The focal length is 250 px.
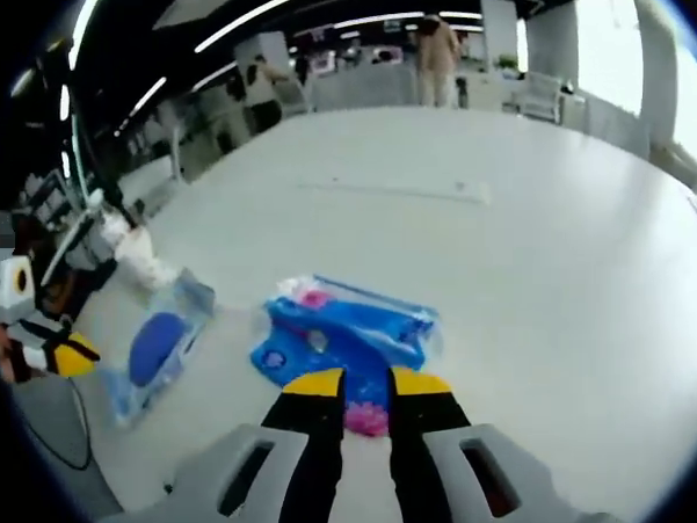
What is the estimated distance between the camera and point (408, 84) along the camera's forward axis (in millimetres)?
749

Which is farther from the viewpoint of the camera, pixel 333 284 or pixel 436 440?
pixel 333 284

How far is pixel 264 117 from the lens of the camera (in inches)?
106.53

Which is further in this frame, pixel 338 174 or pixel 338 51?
pixel 338 51

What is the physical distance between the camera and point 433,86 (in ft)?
6.297

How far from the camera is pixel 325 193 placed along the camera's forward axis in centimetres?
36.8

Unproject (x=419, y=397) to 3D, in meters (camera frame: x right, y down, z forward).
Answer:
(0.026, 0.050, 0.079)

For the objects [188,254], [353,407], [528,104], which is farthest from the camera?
[528,104]

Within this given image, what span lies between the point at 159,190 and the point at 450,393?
1.994 m

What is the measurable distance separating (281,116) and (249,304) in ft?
10.218

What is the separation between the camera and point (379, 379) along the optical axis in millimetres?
153

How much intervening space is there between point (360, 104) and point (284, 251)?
86.5 centimetres

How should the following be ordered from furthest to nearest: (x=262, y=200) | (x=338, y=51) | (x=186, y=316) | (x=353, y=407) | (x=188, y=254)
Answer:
(x=338, y=51)
(x=262, y=200)
(x=188, y=254)
(x=186, y=316)
(x=353, y=407)

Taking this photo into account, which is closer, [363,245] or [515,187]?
[363,245]

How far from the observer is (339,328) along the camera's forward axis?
177 millimetres

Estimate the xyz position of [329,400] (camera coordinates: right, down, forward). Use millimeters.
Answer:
(-7, 47, 74)

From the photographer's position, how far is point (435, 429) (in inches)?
2.35

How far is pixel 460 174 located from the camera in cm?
34.1

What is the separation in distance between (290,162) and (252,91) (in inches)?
119.84

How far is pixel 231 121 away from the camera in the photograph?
10.928 feet

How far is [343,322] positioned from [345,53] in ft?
11.667

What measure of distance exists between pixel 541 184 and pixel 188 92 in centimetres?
527.0

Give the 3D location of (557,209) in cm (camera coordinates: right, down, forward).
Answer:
(29.2, -7.3, 24.8)
